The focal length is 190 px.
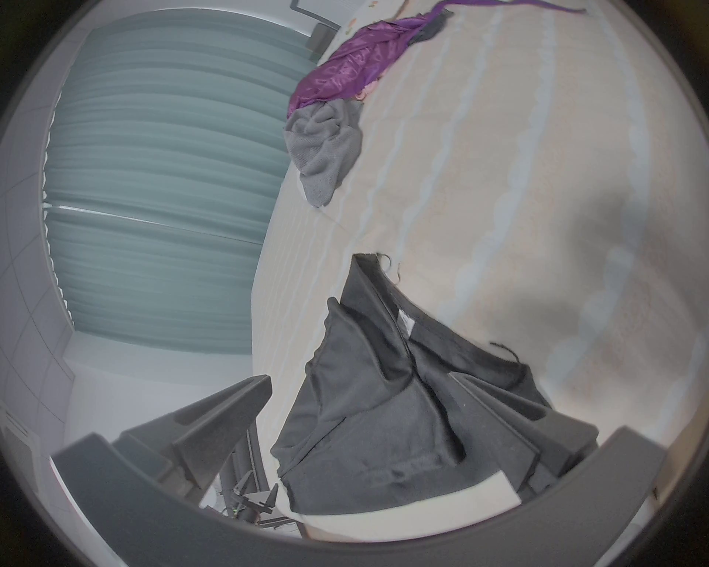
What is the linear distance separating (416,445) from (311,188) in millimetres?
398

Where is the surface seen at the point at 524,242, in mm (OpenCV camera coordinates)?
(101, -25, 90)

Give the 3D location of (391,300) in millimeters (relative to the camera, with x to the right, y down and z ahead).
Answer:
(34, 15, 171)

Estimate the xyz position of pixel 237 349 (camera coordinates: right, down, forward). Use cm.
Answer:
(-152.9, 86.0, 219.6)

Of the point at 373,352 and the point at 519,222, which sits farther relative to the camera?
the point at 373,352

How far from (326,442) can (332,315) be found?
172mm

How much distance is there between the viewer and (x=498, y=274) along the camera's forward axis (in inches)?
4.03

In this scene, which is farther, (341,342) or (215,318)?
(215,318)

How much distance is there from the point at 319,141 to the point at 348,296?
0.269m

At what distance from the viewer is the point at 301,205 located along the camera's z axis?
0.506 meters

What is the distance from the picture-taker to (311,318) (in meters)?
0.324

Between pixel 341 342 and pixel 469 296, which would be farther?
pixel 341 342

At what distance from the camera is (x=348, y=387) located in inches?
7.64

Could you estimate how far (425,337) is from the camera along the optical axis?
0.139 metres

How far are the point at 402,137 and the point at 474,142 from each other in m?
0.103

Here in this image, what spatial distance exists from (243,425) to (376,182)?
0.256 metres

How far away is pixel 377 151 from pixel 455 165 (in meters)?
0.139

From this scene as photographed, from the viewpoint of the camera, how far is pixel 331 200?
32.9 centimetres

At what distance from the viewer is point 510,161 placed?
95 mm

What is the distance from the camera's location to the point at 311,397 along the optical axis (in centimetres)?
26.2

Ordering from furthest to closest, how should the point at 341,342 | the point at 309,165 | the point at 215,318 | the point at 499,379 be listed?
the point at 215,318, the point at 309,165, the point at 341,342, the point at 499,379

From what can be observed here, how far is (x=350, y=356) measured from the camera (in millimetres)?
197

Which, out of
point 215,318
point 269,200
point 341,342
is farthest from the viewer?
point 215,318
